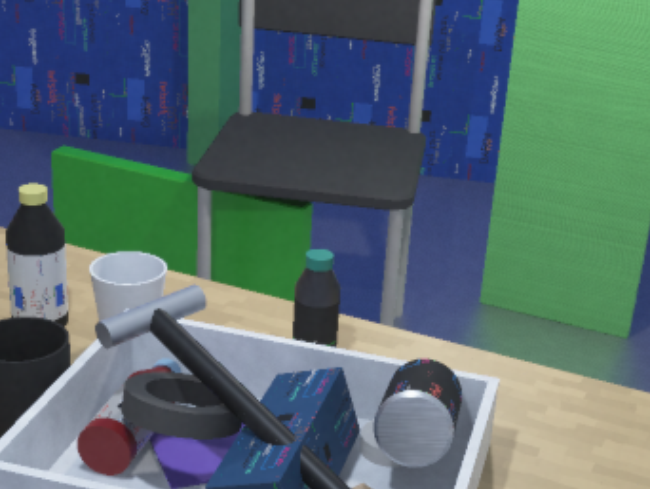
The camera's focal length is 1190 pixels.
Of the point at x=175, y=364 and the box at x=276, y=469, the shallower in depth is the box at x=276, y=469.
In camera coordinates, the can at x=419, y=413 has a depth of 1.071m.
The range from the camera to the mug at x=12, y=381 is 1.124m.
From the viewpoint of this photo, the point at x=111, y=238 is 2.614m away.
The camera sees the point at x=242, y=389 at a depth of 1.071m.
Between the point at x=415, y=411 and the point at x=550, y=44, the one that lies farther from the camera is the point at x=550, y=44.
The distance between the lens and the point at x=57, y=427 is 1.126m.
